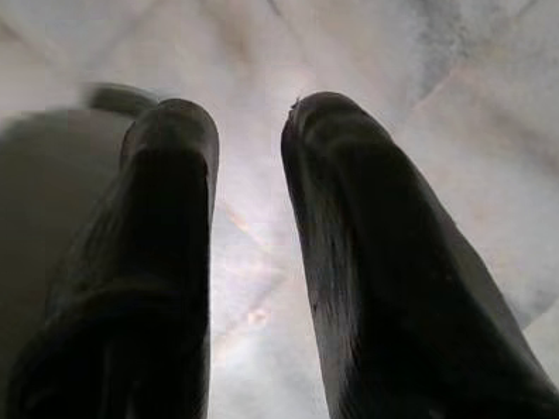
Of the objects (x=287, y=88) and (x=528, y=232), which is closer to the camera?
(x=287, y=88)

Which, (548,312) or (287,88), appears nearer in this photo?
(287,88)

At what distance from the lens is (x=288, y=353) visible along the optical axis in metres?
0.694

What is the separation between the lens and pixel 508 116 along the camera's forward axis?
2.298 ft

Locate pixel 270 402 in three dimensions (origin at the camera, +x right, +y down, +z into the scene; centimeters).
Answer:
(-1.3, 23.4, 70.5)

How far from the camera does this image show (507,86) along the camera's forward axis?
27.21 inches

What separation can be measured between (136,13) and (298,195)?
1.767 feet

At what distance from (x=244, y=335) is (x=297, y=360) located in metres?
0.074

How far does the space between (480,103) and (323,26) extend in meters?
0.214

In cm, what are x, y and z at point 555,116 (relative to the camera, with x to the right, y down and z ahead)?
(33.3, -11.4, 71.3)

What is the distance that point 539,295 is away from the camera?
0.770 m

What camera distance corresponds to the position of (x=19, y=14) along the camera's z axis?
537 mm

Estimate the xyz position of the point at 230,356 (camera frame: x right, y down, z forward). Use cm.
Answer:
(-5.9, 17.2, 67.7)

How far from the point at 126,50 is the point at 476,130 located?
41.9 centimetres

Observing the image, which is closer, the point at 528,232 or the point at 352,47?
the point at 352,47

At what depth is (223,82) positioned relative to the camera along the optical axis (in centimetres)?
60.6

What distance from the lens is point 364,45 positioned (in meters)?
0.639

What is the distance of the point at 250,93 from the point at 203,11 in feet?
0.330

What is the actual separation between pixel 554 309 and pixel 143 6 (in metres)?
0.638

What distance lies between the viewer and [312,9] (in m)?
0.615

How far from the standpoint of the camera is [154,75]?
0.584 m
